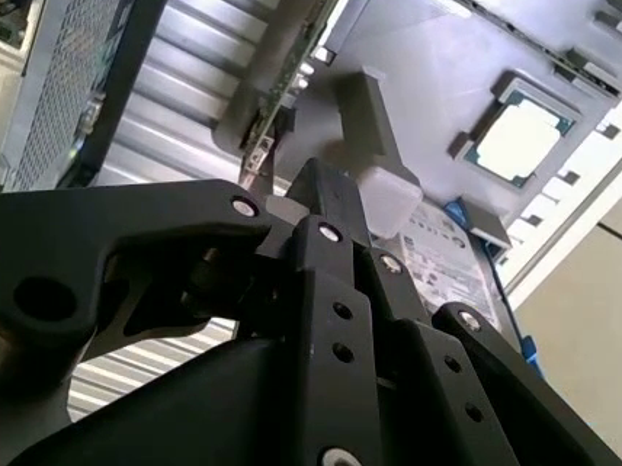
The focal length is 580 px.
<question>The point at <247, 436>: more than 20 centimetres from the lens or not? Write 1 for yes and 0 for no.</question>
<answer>0</answer>
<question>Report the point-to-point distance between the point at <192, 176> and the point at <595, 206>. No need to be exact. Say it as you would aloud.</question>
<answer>twenty-nine centimetres</answer>
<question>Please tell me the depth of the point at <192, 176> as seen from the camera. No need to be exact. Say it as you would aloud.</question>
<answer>forty centimetres</answer>
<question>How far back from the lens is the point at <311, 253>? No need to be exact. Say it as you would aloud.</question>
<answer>eleven centimetres</answer>
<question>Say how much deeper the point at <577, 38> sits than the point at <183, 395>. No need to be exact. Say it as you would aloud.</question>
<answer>twenty-seven centimetres</answer>
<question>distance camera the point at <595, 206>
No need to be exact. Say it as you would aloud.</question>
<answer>forty-one centimetres</answer>
